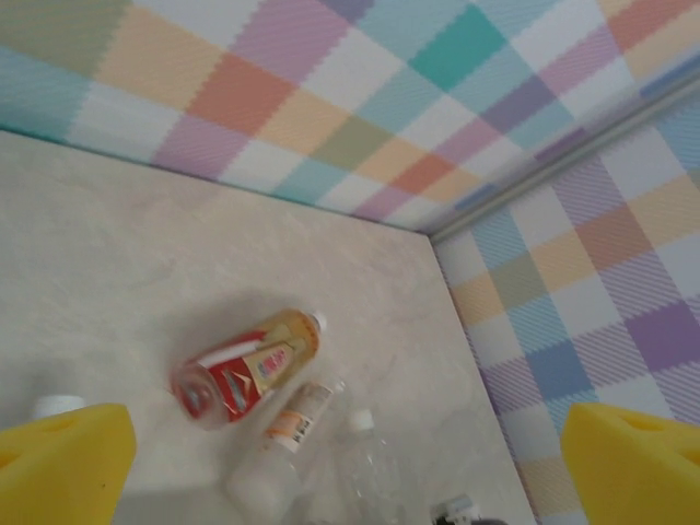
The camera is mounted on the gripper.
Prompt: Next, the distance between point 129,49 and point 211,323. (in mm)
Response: 266

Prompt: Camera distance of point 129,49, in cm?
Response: 37.1

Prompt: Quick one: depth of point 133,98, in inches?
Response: 16.4

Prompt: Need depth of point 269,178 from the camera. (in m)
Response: 0.596

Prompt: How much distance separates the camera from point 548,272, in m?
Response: 0.778

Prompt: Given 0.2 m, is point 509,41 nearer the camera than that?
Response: nope

